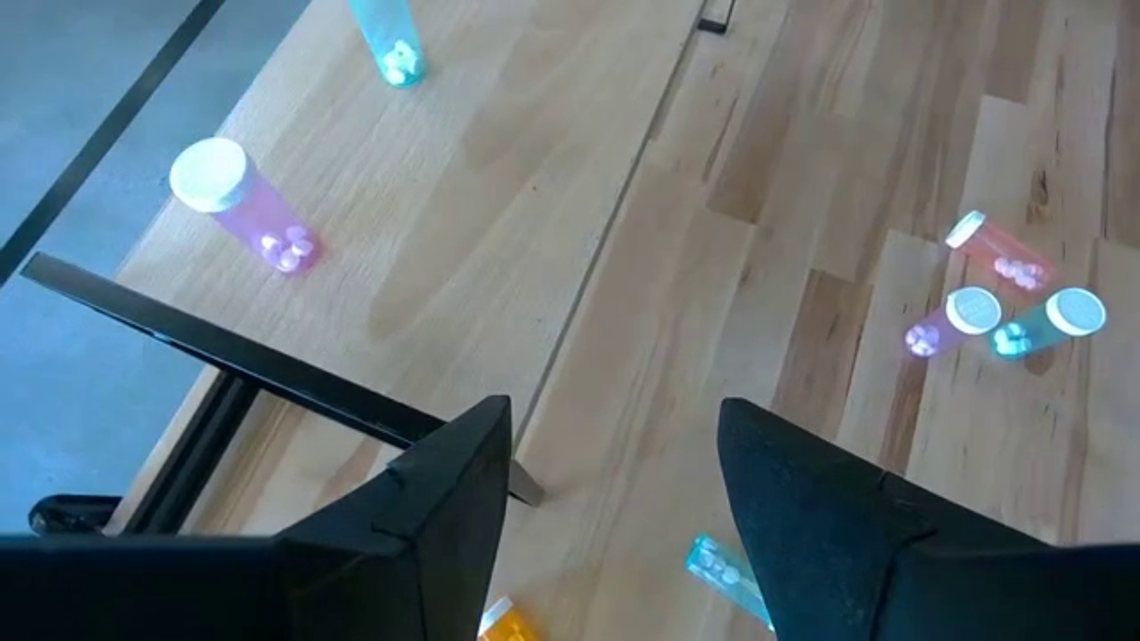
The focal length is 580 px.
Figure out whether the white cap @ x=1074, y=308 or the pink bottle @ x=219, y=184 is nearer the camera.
The pink bottle.

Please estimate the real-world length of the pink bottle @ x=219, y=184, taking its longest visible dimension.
2.5 inches.

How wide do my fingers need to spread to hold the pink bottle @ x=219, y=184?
0.9 inches.

